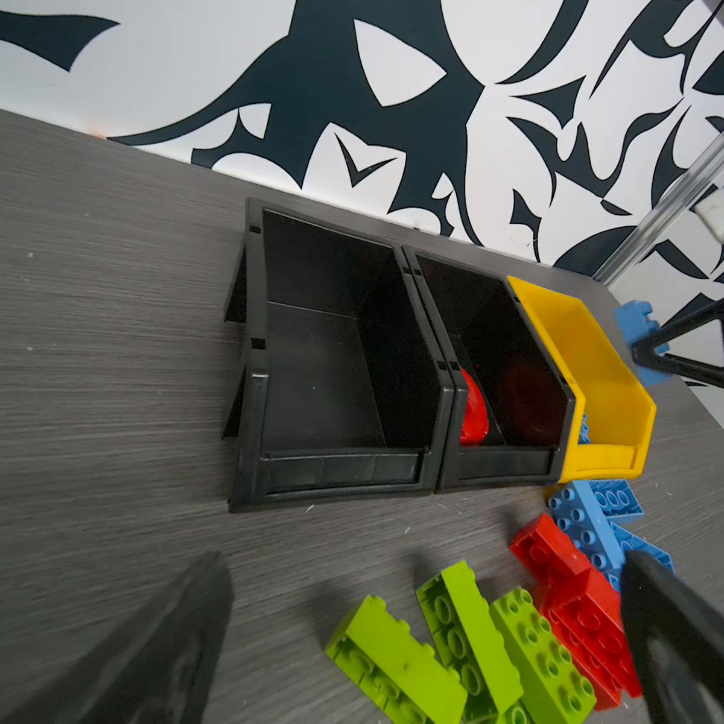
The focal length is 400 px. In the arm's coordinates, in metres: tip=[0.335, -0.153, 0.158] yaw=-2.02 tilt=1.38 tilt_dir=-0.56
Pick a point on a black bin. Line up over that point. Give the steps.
Black bin: pixel (339, 415)
Spot straight below the gripper: (258, 721)
Offset right in the image ≈ 0.012 m
Offset up in the image ≈ 0.162 m
Image right, in the arm's axes = (cos(yaw), sin(yaw)) = (cos(-2.02), sin(-2.02)) = (-0.434, -0.901)
Image up, in the arm's axes = (-sin(yaw), cos(yaw)) = (0.901, -0.434)
Move = offset right × image right + offset up × image up = 0.012 × (-0.434, -0.901) + 0.162 × (0.901, -0.434) = (0.141, -0.081) m
Target = tip + move = (0.335, -0.153) + (0.141, -0.081) = (0.476, -0.234) m
Distance to move = √(0.141² + (-0.081)²) = 0.163 m
Lined up to begin with (within 0.02 m)? 0.163 ≥ 0.02, so no
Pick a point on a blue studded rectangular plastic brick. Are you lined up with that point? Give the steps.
Blue studded rectangular plastic brick: pixel (576, 511)
Spot straight below the gripper: (258, 721)
Offset right in the image ≈ 0.203 m
Offset up in the image ≈ 0.127 m
Image right, in the arm's axes = (cos(yaw), sin(yaw)) = (cos(-2.02), sin(-2.02)) = (-0.434, -0.901)
Image up, in the arm's axes = (-sin(yaw), cos(yaw)) = (0.901, -0.434)
Move = offset right × image right + offset up × image up = 0.203 × (-0.434, -0.901) + 0.127 × (0.901, -0.434) = (0.026, -0.238) m
Target = tip + move = (0.335, -0.153) + (0.026, -0.238) = (0.361, -0.391) m
Distance to move = √(0.026² + (-0.238)²) = 0.239 m
Lined up (within 0.02 m)? 0.239 ≥ 0.02, so no
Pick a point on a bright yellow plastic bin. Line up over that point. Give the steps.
Bright yellow plastic bin: pixel (612, 398)
Spot straight below the gripper: (258, 721)
Offset right in the image ≈ 0.272 m
Offset up in the image ≈ 0.244 m
Image right, in the arm's axes = (cos(yaw), sin(yaw)) = (cos(-2.02), sin(-2.02)) = (-0.434, -0.901)
Image up, in the arm's axes = (-sin(yaw), cos(yaw)) = (0.901, -0.434)
Move = offset right × image right + offset up × image up = 0.272 × (-0.434, -0.901) + 0.244 × (0.901, -0.434) = (0.102, -0.351) m
Target = tip + move = (0.335, -0.153) + (0.102, -0.351) = (0.437, -0.504) m
Distance to move = √(0.102² + (-0.351)²) = 0.366 m
Lined up to begin with (within 0.02 m)? 0.366 ≥ 0.02, so no
